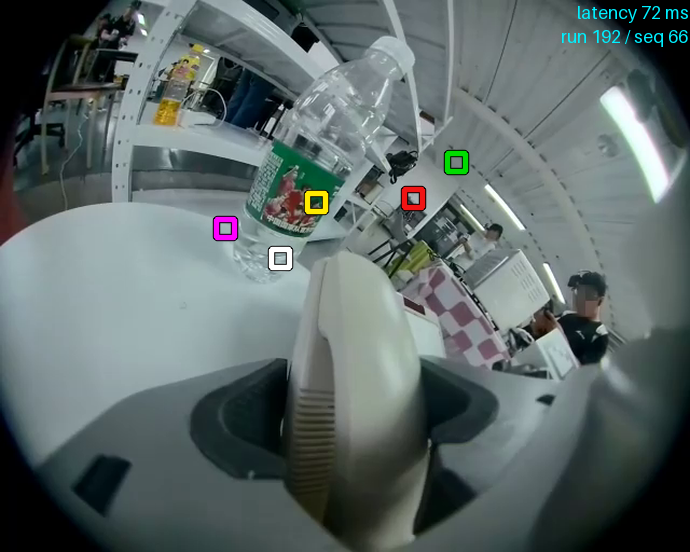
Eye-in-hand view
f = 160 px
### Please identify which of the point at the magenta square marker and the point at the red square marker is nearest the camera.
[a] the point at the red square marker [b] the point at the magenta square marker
b

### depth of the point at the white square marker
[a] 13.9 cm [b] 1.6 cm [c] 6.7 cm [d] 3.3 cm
a

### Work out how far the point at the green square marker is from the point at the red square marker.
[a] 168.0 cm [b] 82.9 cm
a

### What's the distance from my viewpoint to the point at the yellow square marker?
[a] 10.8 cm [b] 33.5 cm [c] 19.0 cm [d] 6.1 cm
a

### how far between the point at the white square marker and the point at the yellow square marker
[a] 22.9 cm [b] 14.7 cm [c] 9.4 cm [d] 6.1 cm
d

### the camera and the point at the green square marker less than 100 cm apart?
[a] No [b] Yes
a

